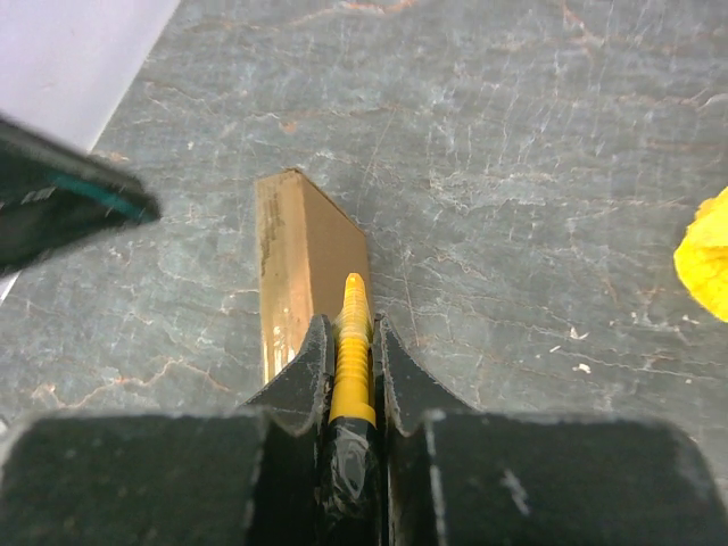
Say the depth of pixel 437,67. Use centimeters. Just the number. 41.5
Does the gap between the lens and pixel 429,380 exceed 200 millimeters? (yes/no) No.
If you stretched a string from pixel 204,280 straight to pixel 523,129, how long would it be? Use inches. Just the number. 13.1
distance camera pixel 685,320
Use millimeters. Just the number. 303
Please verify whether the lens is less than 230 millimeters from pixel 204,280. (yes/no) No.
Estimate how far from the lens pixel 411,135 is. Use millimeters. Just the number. 408
